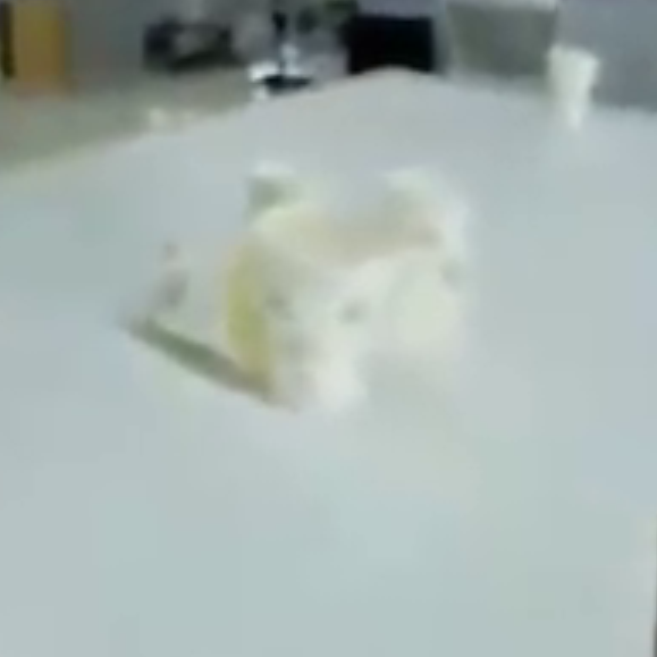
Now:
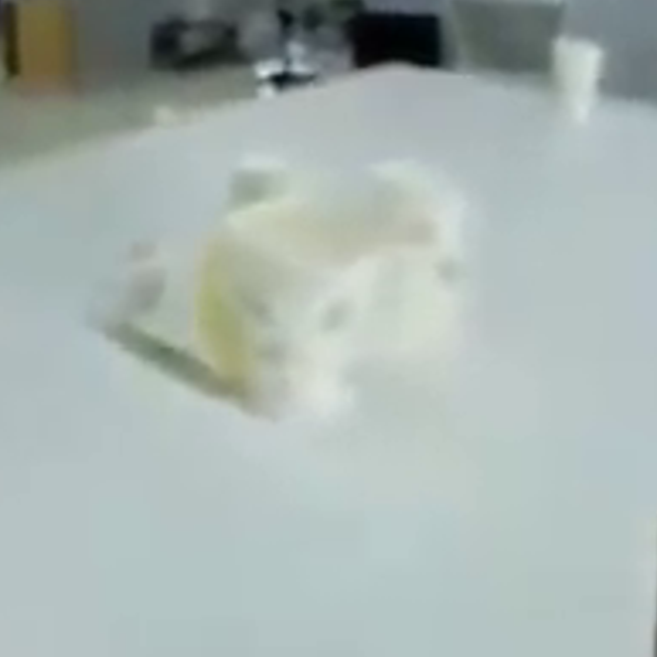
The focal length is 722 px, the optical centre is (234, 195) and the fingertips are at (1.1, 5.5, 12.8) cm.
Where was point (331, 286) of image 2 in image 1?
[343, 286]
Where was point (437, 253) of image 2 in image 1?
[442, 257]
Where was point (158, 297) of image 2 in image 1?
[181, 296]
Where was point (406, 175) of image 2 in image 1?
[414, 183]
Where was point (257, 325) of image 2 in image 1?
[278, 321]
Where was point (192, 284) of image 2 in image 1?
[219, 284]
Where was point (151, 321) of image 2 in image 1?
[174, 319]
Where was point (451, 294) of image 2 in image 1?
[454, 297]
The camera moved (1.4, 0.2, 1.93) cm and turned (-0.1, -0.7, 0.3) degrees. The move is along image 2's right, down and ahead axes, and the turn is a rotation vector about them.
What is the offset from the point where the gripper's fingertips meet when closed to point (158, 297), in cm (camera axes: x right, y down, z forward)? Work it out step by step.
Same point in image 1: (181, 296)
Lens distortion: small
Without the rotation = (181, 296) rotated by (0.1, 0.7, -0.3) degrees = (190, 295)
Parallax in x = 190 - 158 = 32 px
Pixels from centre = 190 - 234 = -44 px
Depth = (focal length * move right - pixels from centre * move ahead) / parallax = (722 * 1.4 - (-44) * 1.93) / 32 = (1010.8 - (-84.92)) / 32 = 1095.72 / 32 = 34.2 cm
Right of the camera = (x - centre x) * depth / focal length = (158 - 234) * 34.2 / 722 = -3.6 cm
Down from the camera = (y - centre y) * depth / focal length = (297 - 195) * 34.2 / 722 = 4.8 cm
Offset = (right, down, depth) - fingertips = (-3.6, 4.8, 34.2) - (1.1, 5.5, 12.8) = (-4.7, -0.7, 21.4) cm
Between the fingers? no
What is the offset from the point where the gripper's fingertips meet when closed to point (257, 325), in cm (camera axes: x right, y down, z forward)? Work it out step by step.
Same point in image 1: (278, 321)
Lens distortion: small
Without the rotation = (278, 321) rotated by (0.1, 0.7, -0.3) degrees = (288, 320)
Parallax in x = 288 - 257 = 31 px
Pixels from centre = 288 - 234 = 54 px
Depth = (focal length * move right - pixels from centre * move ahead) / parallax = (722 * 1.4 - 54 * 1.93) / 31 = (1010.8 - 104.22) / 31 = 906.58 / 31 = 29.2 cm
Right of the camera = (x - centre x) * depth / focal length = (257 - 234) * 29.2 / 722 = 0.9 cm
Down from the camera = (y - centre y) * depth / focal length = (325 - 195) * 29.2 / 722 = 5.3 cm
Offset = (right, down, depth) - fingertips = (0.9, 5.3, 29.2) - (1.1, 5.5, 12.8) = (-0.2, -0.2, 16.4) cm
Between the fingers? no
